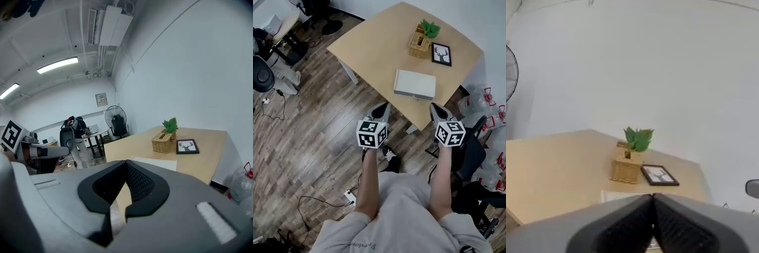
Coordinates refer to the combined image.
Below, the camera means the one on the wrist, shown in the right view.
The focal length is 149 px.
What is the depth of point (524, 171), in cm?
45.0
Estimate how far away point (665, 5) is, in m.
1.11
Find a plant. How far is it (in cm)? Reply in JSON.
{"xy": [637, 137], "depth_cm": 76.3}
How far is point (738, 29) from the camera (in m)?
0.97
